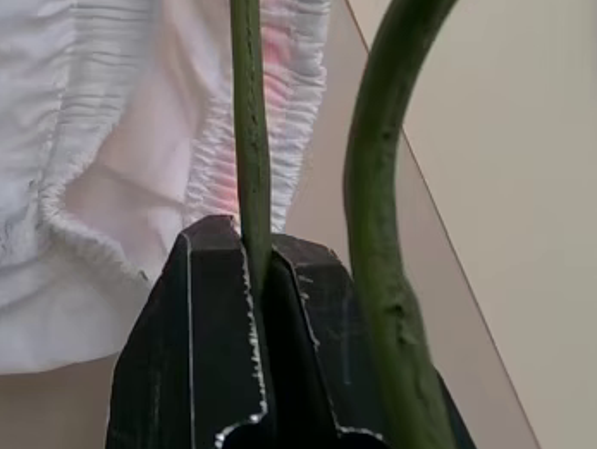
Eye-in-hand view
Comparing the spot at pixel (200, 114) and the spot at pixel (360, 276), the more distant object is the spot at pixel (200, 114).
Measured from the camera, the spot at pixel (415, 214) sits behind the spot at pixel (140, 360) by 278 mm.
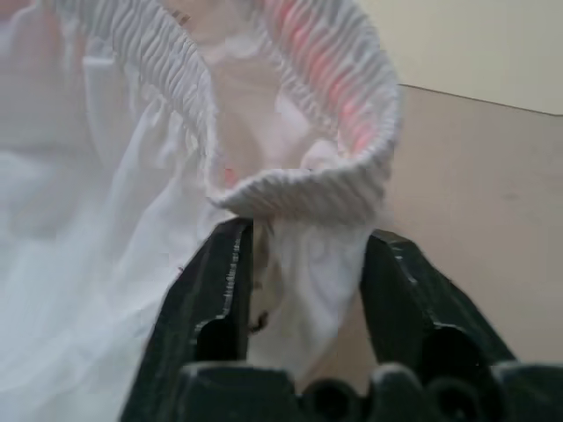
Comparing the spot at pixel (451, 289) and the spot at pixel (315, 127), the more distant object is the spot at pixel (315, 127).
